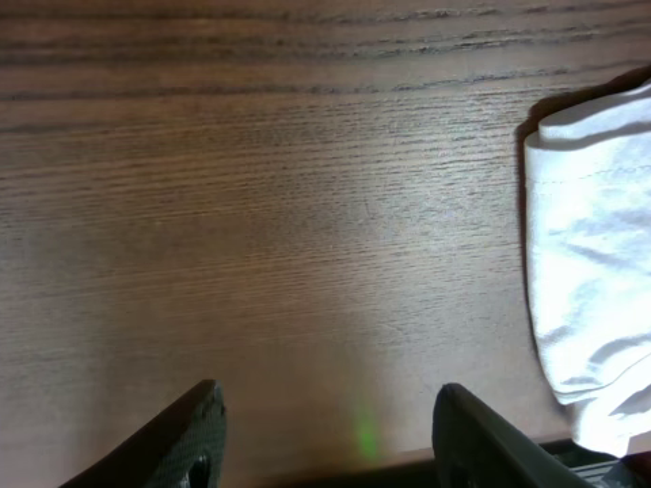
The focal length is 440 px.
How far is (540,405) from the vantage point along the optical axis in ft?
0.996

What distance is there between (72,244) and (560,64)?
17.6 centimetres

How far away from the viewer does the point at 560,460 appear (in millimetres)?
358

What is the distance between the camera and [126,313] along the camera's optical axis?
0.604ft

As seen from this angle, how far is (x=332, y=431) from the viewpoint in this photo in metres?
0.282

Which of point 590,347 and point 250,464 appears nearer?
point 590,347

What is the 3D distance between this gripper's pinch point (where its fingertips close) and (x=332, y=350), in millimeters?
129

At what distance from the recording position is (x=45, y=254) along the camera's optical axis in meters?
0.158

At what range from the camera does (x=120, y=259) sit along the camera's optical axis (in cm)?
16.5

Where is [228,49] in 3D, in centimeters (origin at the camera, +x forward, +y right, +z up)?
(12.2, -2.7, 5.4)

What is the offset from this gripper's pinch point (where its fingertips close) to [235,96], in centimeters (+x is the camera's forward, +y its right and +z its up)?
(3.6, -2.7, 7.8)

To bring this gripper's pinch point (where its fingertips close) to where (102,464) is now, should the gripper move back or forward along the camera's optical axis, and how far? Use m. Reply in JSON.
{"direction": "back", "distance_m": 0.036}

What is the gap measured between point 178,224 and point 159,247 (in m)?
0.014

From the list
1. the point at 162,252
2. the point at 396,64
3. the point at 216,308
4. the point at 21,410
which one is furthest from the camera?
the point at 21,410

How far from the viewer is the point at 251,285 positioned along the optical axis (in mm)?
184

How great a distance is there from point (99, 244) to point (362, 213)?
0.097m

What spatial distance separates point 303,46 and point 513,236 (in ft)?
0.393

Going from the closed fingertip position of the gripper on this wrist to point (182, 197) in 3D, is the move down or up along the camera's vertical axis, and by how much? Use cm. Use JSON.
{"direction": "up", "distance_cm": 5.1}

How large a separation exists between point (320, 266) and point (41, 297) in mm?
110

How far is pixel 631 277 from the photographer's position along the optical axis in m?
0.186

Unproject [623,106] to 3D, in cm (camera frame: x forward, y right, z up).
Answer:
(14.4, 9.9, 4.6)

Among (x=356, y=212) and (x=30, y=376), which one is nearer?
(x=356, y=212)

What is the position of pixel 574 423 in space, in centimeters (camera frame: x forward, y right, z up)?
(28.8, 16.5, -11.9)

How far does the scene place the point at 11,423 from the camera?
0.224m

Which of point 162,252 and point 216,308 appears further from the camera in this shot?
point 216,308

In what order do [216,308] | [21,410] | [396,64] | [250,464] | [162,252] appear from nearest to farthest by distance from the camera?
1. [396,64]
2. [162,252]
3. [216,308]
4. [21,410]
5. [250,464]

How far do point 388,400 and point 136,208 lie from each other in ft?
0.615
